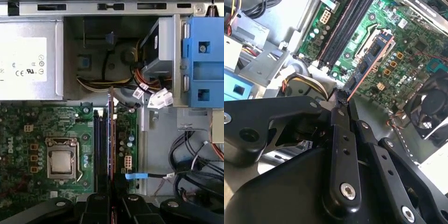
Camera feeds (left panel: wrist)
In the actual world, the processor socket at (61, 163) is how far from point (76, 219) in inches? Approx. 10.6 inches
Find the distance between the processor socket at (61, 163) and the camera. [inches] Approx. 14.3 inches
Measure how far point (103, 190) and point (159, 182) are from each other. [inches] Approx. 11.1 inches
Point (49, 185) — depth in inches? Approx. 14.6 inches
